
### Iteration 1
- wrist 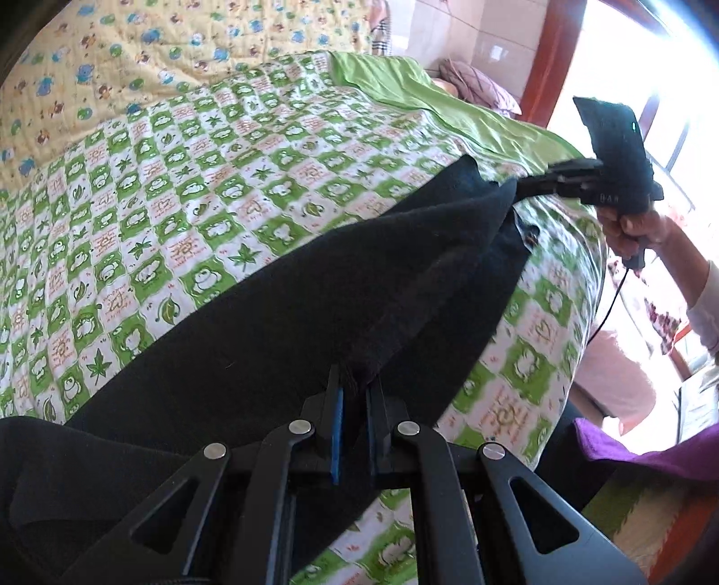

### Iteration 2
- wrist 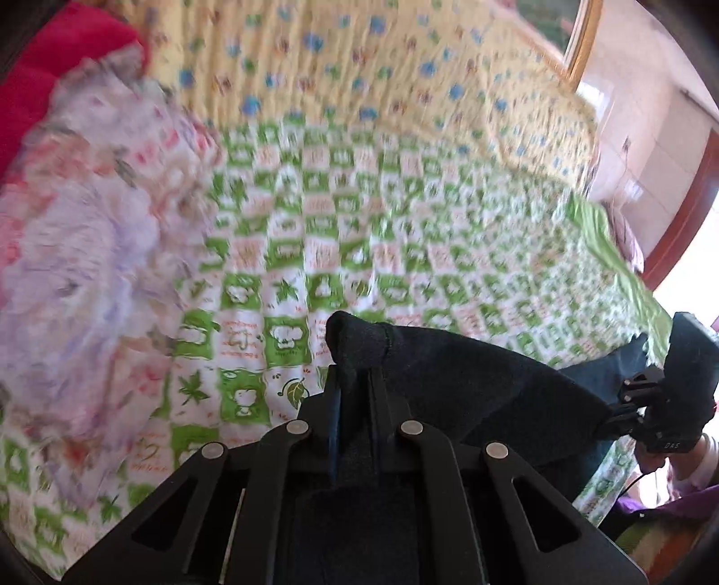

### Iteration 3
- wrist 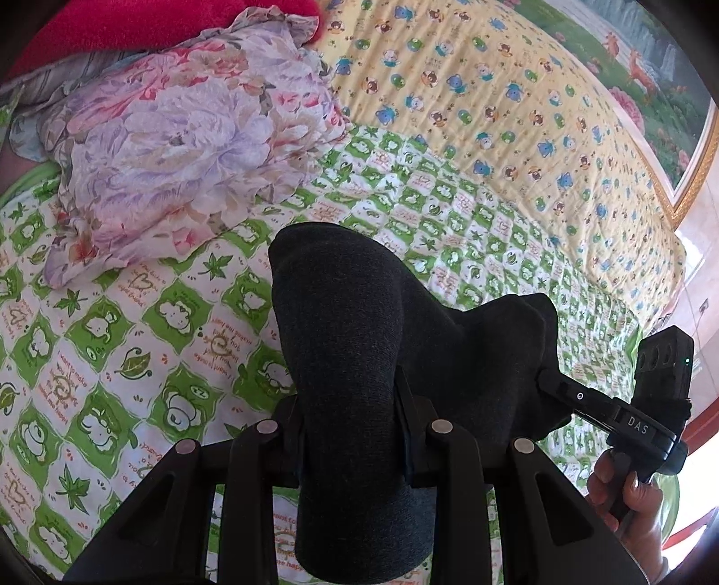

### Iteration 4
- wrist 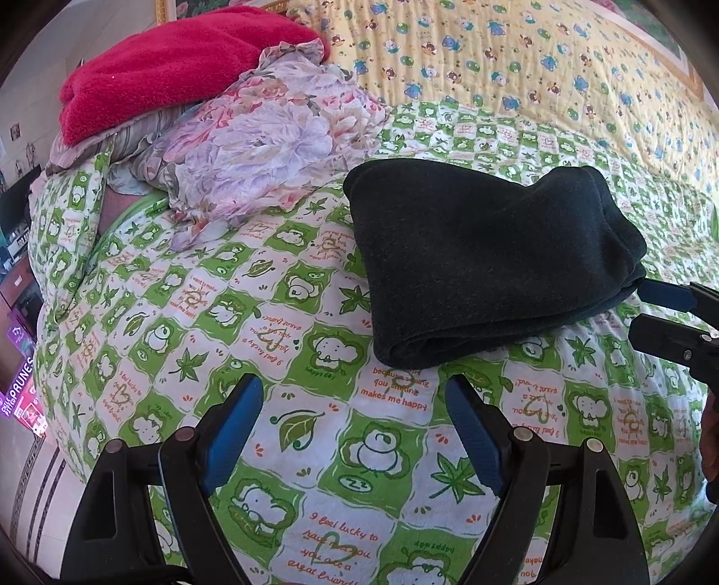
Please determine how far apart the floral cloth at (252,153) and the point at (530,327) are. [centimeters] Around 32.2 centimeters, point to point.
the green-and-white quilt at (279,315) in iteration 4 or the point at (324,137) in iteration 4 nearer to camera Looks like the green-and-white quilt at (279,315) in iteration 4.
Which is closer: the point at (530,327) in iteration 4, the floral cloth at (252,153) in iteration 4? The point at (530,327) in iteration 4 sits closer.
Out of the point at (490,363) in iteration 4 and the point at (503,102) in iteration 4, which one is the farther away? It's the point at (503,102) in iteration 4.
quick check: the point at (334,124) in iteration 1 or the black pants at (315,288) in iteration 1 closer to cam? The black pants at (315,288) in iteration 1 is closest.
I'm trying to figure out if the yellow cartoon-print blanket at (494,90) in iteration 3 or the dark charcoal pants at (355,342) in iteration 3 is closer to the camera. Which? The nearer one is the dark charcoal pants.
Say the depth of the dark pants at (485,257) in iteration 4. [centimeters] It's roughly 13.0 centimeters from the lens.
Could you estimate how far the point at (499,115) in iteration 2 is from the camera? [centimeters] 43.3 centimeters, roughly.
